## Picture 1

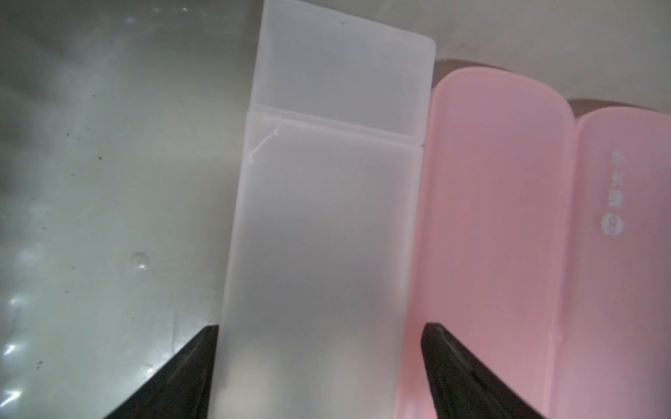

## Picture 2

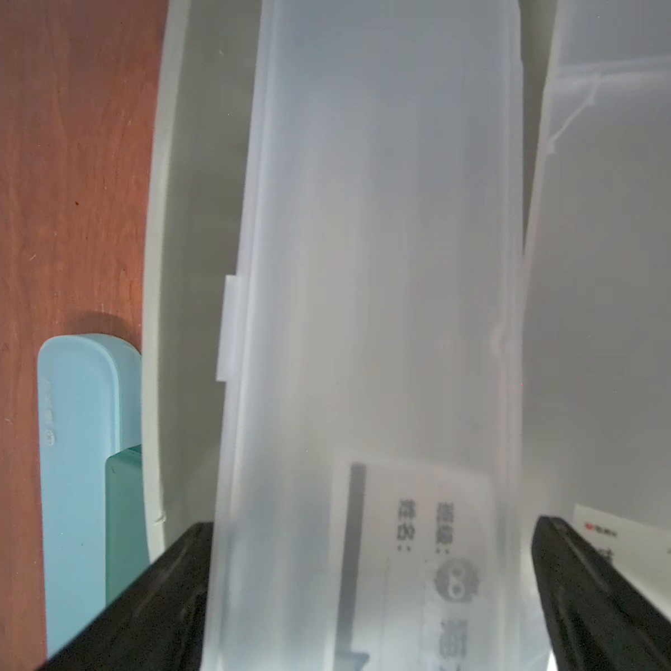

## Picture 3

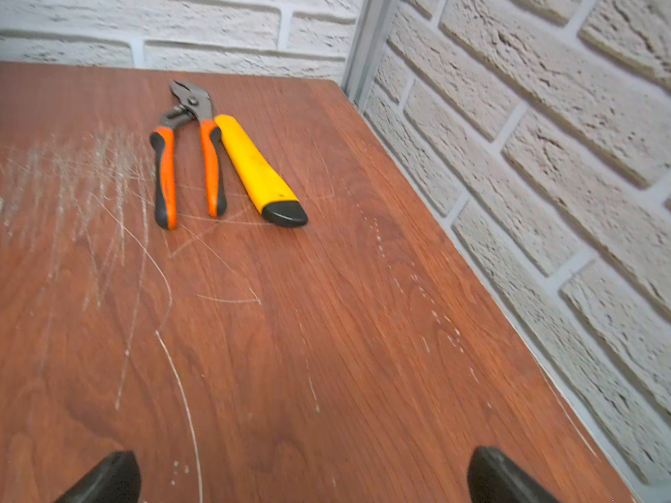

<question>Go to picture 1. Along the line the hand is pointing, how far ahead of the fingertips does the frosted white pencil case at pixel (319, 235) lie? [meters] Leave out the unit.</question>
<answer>0.031</answer>
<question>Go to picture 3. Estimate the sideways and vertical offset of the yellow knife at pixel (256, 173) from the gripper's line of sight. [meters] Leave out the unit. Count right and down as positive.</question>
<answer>[-0.049, -0.026]</answer>
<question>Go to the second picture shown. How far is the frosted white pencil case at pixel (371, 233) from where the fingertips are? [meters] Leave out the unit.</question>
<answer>0.074</answer>
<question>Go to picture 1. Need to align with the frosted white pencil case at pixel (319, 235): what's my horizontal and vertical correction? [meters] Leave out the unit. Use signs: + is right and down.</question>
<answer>[-0.004, -0.028]</answer>
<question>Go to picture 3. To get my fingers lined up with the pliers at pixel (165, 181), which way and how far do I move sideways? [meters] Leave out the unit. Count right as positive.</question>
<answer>-0.110</answer>
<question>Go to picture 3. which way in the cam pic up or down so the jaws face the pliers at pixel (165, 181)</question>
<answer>up</answer>
